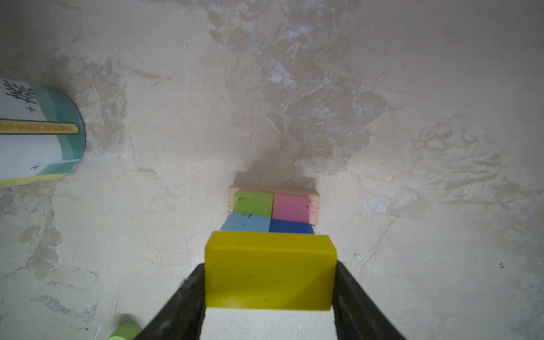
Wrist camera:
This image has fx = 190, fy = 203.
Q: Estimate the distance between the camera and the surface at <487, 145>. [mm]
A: 156 millimeters
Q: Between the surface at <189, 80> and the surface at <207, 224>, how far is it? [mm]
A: 123 millimeters
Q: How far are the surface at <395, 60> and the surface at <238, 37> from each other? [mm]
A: 129 millimeters
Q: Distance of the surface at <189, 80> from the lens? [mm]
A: 166 millimeters
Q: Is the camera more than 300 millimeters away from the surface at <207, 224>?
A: nope
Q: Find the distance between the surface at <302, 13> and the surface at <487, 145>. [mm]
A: 181 millimeters
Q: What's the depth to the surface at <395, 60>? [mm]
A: 154 millimeters
